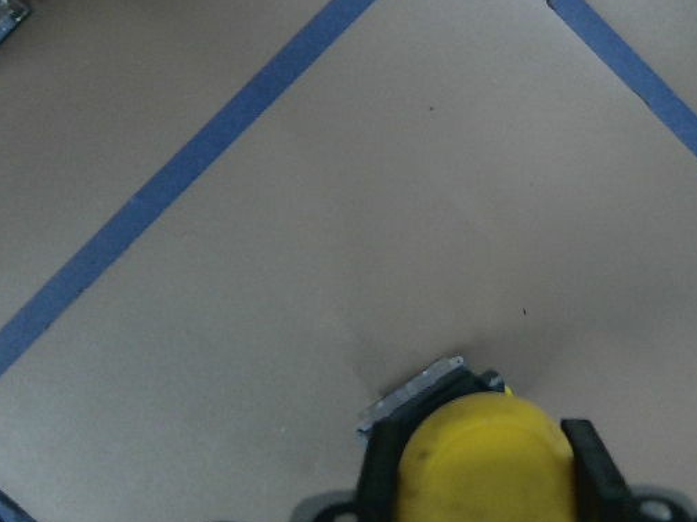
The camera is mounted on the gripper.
At what distance from the camera does the yellow button appear? [meters] Answer: It's roughly 0.132 metres from the lens.
